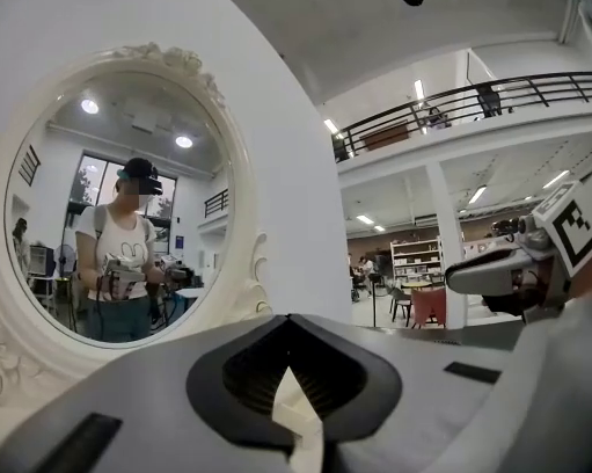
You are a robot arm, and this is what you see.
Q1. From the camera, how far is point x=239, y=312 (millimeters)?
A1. 363 millimeters, roughly.

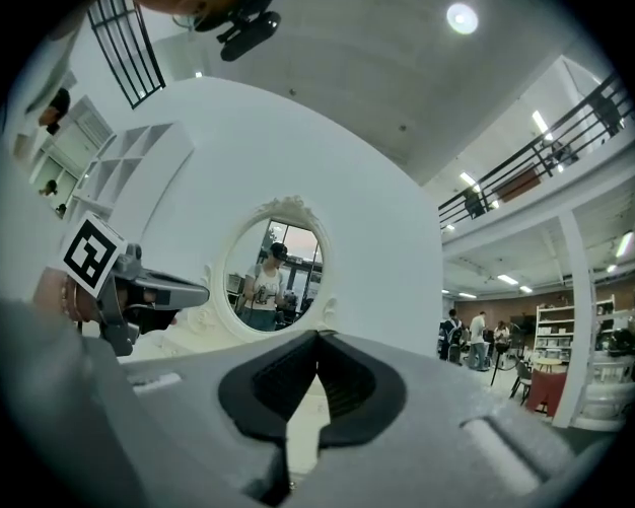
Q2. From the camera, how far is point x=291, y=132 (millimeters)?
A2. 922 millimeters, roughly.

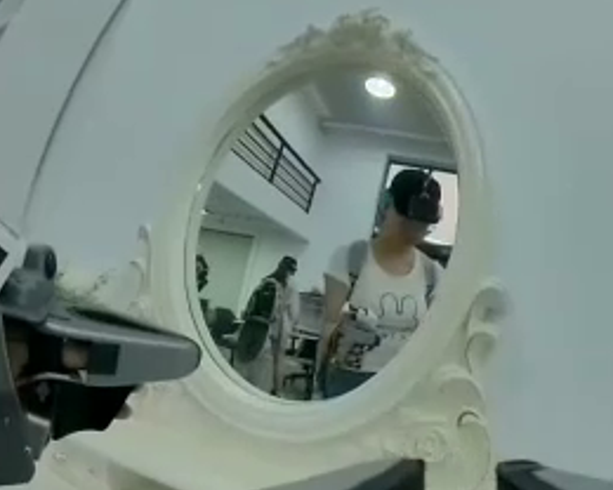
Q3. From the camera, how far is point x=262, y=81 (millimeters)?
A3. 658 millimeters, roughly.

